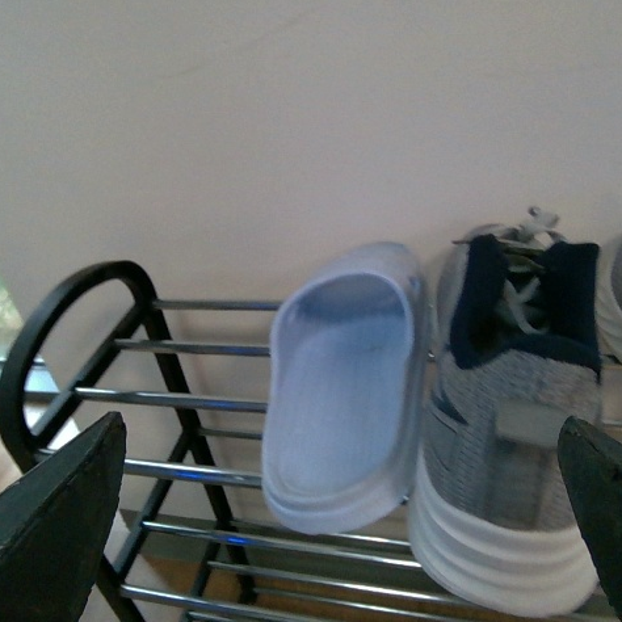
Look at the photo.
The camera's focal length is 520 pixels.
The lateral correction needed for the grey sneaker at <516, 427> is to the right.
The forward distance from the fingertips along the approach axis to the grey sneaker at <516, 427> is 1.8 in.
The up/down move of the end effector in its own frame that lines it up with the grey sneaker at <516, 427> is 1.6 in down.
